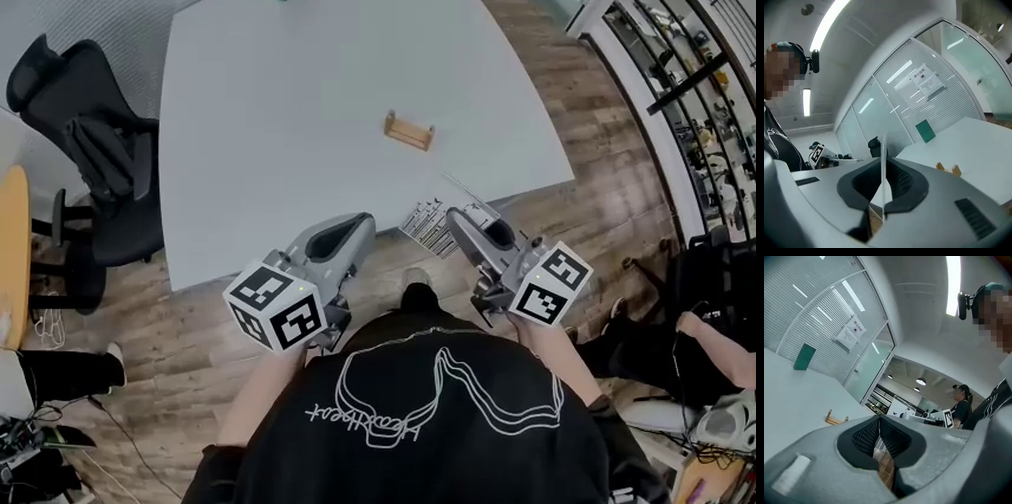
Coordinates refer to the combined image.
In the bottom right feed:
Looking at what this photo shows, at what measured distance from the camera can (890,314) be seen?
1.37 meters

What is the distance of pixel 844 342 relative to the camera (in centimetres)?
90.7

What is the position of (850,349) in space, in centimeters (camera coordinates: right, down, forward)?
(-61.1, -50.2, 105.7)

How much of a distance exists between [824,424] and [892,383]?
5410 millimetres

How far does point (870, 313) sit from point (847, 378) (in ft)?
4.22

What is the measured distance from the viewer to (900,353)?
2.34m

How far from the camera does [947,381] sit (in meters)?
3.77

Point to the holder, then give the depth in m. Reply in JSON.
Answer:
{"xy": [835, 420], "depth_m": 0.302}

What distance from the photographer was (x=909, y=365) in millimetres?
4644

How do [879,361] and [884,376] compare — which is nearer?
[879,361]

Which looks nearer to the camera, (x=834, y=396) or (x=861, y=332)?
(x=834, y=396)

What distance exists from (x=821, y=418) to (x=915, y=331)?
3.32 m

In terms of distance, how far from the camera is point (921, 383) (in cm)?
359.9

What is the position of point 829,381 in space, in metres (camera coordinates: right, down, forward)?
(-0.724, 0.024, 0.750)

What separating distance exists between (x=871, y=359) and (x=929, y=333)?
7.693 feet

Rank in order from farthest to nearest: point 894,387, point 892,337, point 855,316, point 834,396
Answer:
point 894,387 > point 892,337 > point 855,316 > point 834,396

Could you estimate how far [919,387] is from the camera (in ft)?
16.99

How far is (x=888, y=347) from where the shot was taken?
2.25 m
